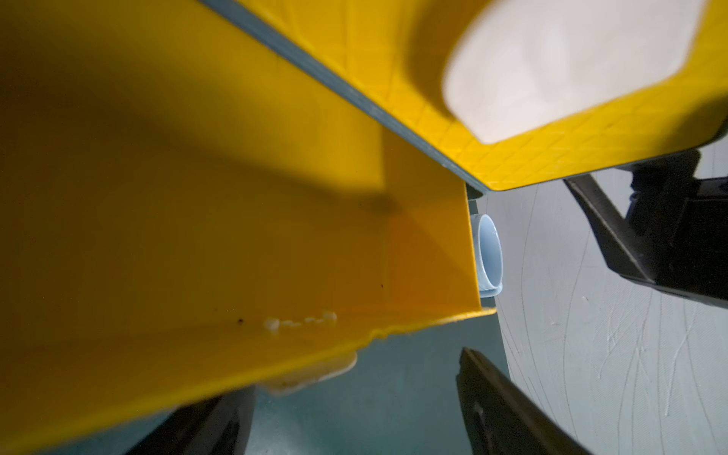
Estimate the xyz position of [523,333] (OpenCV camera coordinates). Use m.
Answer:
(0.358, 0.232, 0.560)

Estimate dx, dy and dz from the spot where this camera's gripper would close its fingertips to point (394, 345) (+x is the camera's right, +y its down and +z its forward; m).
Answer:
(0.038, 0.081, 0.194)

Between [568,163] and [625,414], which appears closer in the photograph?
[568,163]

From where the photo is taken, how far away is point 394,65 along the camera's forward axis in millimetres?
52

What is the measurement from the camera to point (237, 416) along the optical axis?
0.08 meters

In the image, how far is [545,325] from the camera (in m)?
0.53

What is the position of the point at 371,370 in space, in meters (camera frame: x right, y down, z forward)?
(0.011, 0.141, 0.257)

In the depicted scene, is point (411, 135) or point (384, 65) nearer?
point (384, 65)

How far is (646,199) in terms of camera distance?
124 mm

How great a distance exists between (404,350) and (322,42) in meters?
0.31

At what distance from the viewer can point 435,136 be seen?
7.9 centimetres

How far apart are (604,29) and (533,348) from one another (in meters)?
0.68

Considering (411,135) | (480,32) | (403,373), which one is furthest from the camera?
(403,373)

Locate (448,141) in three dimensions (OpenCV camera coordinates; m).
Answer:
(0.028, -0.024, 0.082)

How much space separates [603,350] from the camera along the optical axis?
0.48m

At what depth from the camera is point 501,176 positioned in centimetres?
10.8

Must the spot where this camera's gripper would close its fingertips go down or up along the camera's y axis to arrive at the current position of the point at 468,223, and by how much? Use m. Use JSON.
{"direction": "up", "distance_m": 0.050}

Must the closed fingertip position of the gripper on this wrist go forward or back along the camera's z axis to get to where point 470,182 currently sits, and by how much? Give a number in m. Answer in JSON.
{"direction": "forward", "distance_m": 0.022}

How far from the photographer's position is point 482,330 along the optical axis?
0.48m

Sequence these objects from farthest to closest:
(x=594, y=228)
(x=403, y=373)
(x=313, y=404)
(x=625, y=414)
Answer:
(x=625, y=414)
(x=403, y=373)
(x=313, y=404)
(x=594, y=228)

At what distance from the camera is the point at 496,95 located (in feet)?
0.16

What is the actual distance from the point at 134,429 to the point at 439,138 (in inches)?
7.63

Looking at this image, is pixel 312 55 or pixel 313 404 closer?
pixel 312 55

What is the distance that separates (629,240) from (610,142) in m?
0.06

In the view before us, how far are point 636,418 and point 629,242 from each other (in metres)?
0.59

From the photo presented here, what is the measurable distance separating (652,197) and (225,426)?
0.20m

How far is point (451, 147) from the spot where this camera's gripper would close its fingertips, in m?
0.08
